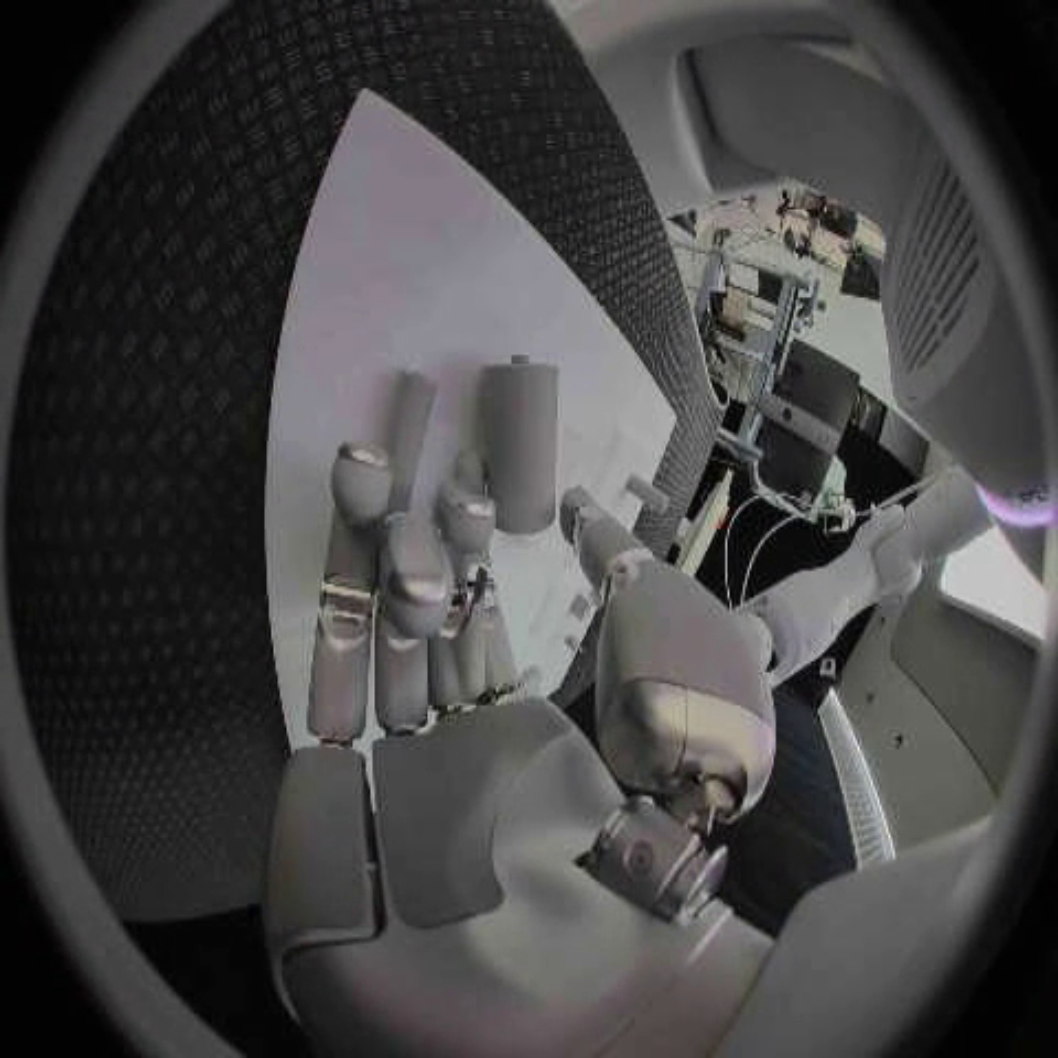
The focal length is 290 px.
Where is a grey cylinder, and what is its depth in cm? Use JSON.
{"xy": [519, 397], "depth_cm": 11.9}
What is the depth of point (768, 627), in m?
0.31
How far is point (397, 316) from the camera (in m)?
0.09
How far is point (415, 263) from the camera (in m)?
0.09
